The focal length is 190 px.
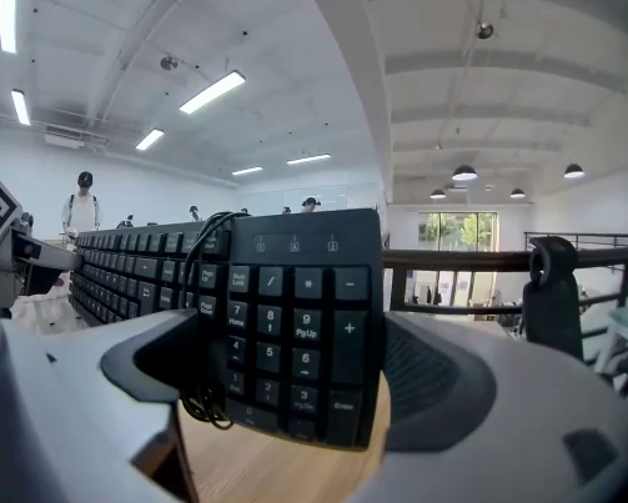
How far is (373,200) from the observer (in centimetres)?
523.5

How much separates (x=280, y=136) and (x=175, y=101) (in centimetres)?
275.8

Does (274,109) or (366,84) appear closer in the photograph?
(366,84)

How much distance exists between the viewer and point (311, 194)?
5.666m

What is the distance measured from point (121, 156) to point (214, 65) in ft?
10.894

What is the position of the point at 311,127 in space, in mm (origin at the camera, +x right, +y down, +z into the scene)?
(1, -3053, 4042)

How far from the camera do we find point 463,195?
212.24 inches

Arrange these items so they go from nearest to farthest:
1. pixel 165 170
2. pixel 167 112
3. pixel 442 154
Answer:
pixel 167 112, pixel 165 170, pixel 442 154

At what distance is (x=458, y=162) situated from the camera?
4.819 meters

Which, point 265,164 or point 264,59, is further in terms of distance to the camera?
point 265,164

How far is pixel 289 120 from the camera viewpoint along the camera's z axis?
3.663 metres

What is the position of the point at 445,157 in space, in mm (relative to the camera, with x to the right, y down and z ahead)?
(4197, -2734, 4867)

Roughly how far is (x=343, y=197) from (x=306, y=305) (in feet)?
18.467

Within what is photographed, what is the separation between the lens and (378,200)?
5187 mm

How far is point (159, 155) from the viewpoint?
139.67 inches

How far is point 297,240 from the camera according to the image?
10.6 centimetres

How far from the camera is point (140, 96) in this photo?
1.813 m

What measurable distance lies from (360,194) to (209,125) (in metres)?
4.499

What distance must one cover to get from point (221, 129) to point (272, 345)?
17.098ft

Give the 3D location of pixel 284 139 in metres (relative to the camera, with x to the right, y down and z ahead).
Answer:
(-0.779, -3.087, 4.528)

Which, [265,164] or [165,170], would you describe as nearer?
[165,170]

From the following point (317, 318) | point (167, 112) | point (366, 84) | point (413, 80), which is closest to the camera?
point (317, 318)

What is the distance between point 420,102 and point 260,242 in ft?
14.938
